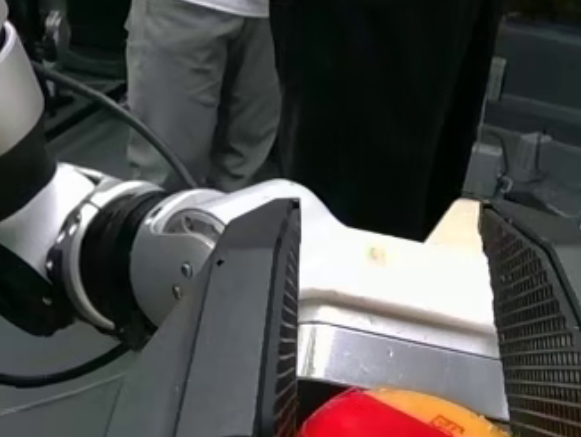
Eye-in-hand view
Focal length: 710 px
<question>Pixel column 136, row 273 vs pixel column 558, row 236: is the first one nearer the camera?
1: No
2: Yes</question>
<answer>1</answer>
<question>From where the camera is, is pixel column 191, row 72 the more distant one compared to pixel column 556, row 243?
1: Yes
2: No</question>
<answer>1</answer>
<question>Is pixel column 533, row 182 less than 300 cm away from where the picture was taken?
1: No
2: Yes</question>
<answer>2</answer>
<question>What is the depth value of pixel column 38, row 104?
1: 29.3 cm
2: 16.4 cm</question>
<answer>1</answer>
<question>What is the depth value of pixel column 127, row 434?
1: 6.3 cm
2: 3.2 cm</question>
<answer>1</answer>
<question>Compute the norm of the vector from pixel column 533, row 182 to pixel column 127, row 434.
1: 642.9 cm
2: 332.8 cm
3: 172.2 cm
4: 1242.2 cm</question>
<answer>3</answer>
